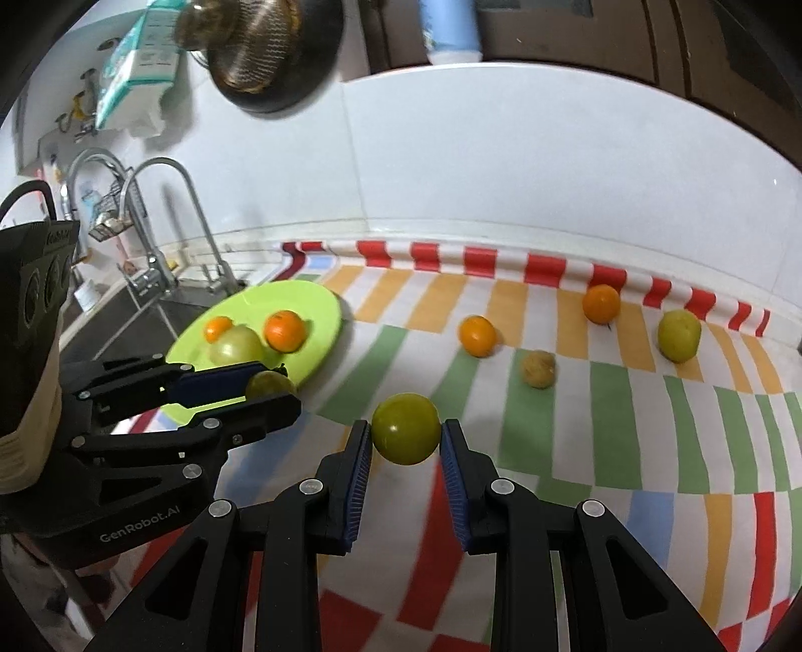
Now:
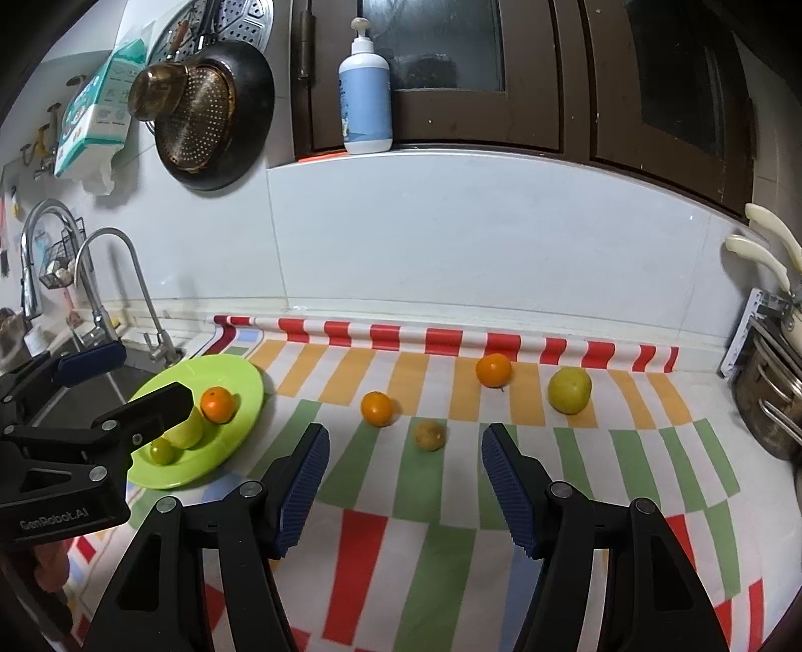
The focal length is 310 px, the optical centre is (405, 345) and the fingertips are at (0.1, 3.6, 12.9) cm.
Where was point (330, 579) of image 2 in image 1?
[416, 548]
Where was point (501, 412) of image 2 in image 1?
[611, 351]
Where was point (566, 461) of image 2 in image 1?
[676, 412]
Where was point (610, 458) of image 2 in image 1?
[716, 416]
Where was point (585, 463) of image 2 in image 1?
[694, 417]
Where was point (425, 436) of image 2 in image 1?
[537, 369]
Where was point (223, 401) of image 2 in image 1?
[292, 326]
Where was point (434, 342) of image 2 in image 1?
[534, 270]
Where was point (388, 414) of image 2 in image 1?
[490, 343]
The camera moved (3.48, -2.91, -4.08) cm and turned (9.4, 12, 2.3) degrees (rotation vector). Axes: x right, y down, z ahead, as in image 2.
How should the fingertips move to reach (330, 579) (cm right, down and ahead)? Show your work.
In image 1: (416, 548)
Lens distortion: too large to triangulate
Estimated depth ~ 17.0 cm
Right of the camera ~ -5.4 cm
Down from the camera ~ 16.7 cm
Offset = (right, down, depth) - fingertips = (-5.4, 16.7, 17.0) - (0.1, 3.6, 12.9) = (-5.5, 13.1, 4.1) cm
Between the fingers? no
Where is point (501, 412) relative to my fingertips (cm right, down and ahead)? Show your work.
In image 1: (611, 351)
Lens distortion: too large to triangulate
Estimated depth ~ 30.9 cm
Right of the camera ~ 10.1 cm
Down from the camera ~ 7.0 cm
Offset = (right, down, depth) - fingertips = (10.1, 7.0, 30.9) - (0.1, 3.6, 12.9) = (10.0, 3.4, 18.0) cm
Between the fingers? no
